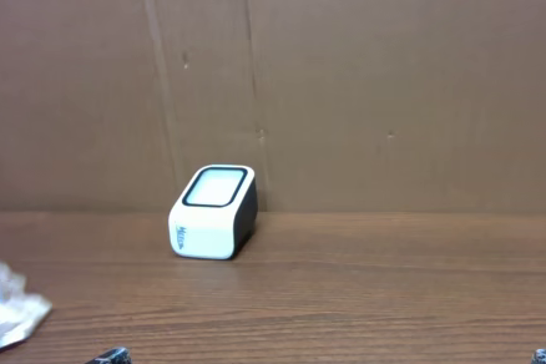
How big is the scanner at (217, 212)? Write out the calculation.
Actual size ~ 11.3 cm
Edges: (170, 212), (257, 212)
Size in the image = 257 - 170 = 87 px
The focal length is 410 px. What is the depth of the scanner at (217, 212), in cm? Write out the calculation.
Distance from the camera = focal length * actual size / size in the image = 410 * 11.3 / 87 = 53.3 cm
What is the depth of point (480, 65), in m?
0.532
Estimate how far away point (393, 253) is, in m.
0.511
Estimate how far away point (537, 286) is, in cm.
43.3
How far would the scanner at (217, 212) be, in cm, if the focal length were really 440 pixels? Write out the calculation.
Distance from the camera = focal length * actual size / size in the image = 440 * 11.3 / 87 = 57.1 cm
